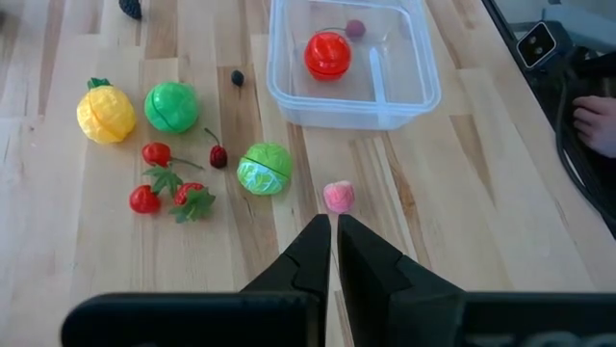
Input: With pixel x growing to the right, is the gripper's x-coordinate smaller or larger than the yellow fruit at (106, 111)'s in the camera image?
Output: Larger.
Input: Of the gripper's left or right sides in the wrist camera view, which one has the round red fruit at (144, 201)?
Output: Left.
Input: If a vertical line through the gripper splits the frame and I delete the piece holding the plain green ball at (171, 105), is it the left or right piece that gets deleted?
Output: Left.
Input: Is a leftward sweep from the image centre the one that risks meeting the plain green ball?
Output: Yes.
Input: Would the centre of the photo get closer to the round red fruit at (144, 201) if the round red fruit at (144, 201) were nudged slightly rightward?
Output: Yes.
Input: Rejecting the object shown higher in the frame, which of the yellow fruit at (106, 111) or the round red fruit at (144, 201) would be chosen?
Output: The round red fruit.
